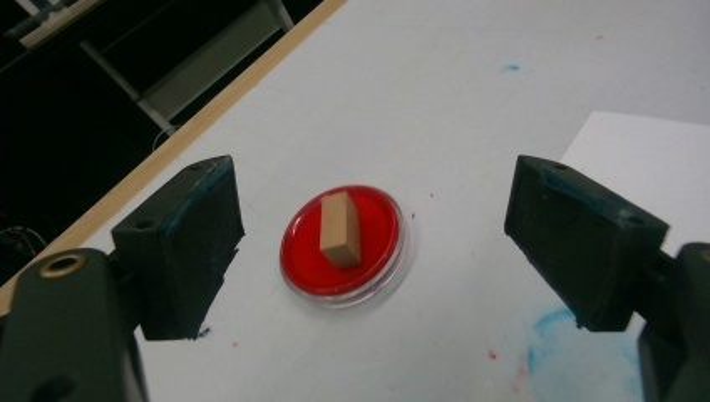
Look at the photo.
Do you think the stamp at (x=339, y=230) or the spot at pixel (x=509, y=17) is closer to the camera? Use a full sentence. In this photo, of the stamp at (x=339, y=230) and the spot at pixel (x=509, y=17), the one closer to the camera is the stamp at (x=339, y=230).
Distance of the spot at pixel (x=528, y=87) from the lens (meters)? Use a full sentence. The spot at pixel (x=528, y=87) has a depth from the camera of 0.251 meters.
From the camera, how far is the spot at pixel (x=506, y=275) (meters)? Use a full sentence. The spot at pixel (x=506, y=275) is at a depth of 0.179 meters.
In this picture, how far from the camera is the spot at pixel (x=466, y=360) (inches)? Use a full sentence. Looking through the camera, the spot at pixel (x=466, y=360) is about 6.4 inches away.
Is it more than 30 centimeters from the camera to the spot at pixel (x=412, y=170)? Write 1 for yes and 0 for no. 0
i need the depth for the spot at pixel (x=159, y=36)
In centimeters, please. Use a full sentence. In this image, the depth of the spot at pixel (x=159, y=36) is roughly 146.4 centimeters.
